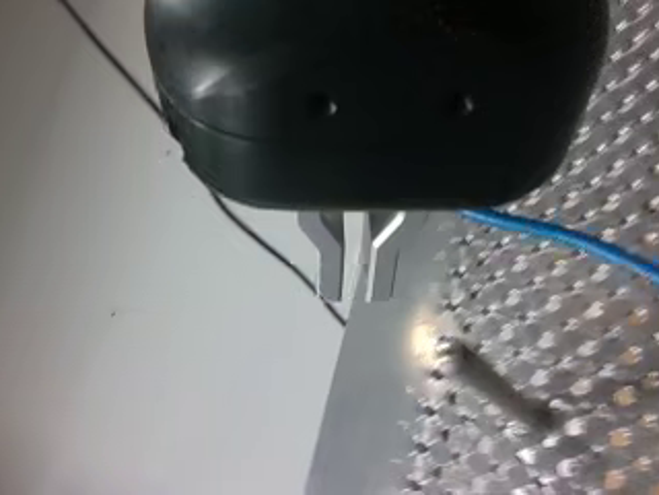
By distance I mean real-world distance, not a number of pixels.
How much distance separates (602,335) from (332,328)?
86.4 centimetres

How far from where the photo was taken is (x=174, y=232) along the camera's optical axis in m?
1.405

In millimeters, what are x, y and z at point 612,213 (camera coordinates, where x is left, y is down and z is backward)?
(-149, -18, -338)

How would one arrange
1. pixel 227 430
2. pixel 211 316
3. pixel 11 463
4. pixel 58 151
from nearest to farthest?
pixel 227 430 < pixel 211 316 < pixel 11 463 < pixel 58 151

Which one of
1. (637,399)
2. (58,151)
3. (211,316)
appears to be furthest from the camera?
(58,151)

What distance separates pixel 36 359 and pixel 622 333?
1.434m

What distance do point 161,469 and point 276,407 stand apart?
0.279m

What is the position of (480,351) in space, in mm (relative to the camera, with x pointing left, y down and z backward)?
(-82, 56, -340)

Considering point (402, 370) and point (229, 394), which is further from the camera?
point (229, 394)

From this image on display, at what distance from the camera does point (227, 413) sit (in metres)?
1.198

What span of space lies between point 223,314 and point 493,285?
3.221ft

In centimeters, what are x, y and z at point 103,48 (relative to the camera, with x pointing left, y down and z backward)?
(63.1, -55.5, -175.1)

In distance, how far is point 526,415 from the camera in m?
0.299

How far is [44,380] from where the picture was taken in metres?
1.421

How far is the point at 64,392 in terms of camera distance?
138.5 centimetres

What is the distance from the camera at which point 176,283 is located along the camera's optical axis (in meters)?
1.353

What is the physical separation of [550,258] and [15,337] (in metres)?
1.482

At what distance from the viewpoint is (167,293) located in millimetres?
1352

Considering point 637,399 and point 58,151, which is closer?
point 637,399

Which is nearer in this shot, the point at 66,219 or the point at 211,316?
the point at 211,316

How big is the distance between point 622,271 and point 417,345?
0.113m

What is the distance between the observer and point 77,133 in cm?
166.8

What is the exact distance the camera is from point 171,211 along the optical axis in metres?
1.428
